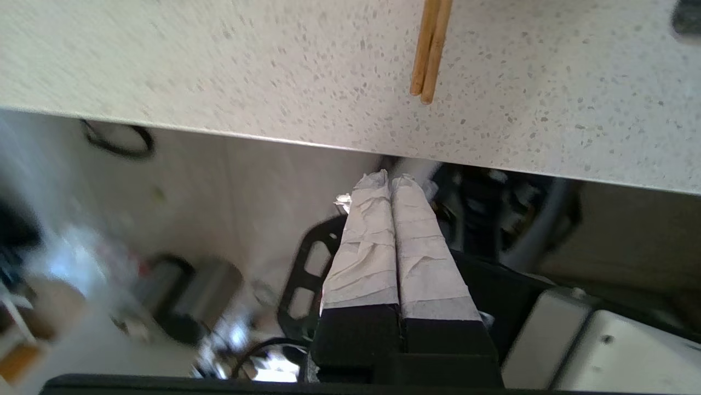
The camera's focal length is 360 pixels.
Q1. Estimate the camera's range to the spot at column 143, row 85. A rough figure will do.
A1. 274 millimeters

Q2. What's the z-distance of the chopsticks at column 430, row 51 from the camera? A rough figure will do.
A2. 198 millimeters

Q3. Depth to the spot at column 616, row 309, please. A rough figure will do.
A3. 366 millimeters

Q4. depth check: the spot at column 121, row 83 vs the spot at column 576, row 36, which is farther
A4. The spot at column 121, row 83

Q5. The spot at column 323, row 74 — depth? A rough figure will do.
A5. 251 millimeters

